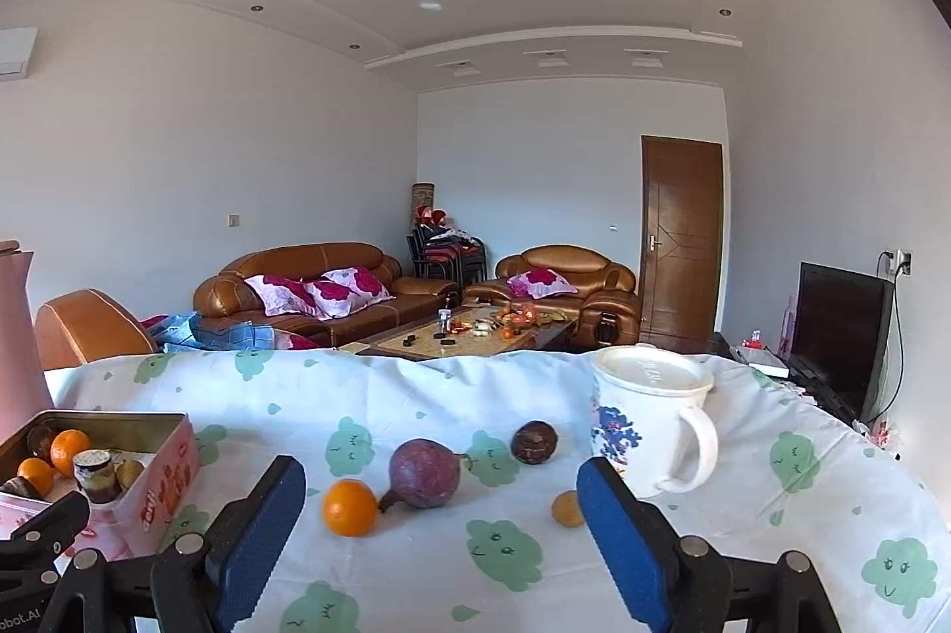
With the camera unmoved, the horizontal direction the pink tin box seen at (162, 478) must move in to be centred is right.
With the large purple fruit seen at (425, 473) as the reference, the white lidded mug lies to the right in the picture.
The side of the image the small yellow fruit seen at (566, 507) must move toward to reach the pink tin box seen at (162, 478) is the left.
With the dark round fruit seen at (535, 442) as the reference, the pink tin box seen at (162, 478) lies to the left in the picture.
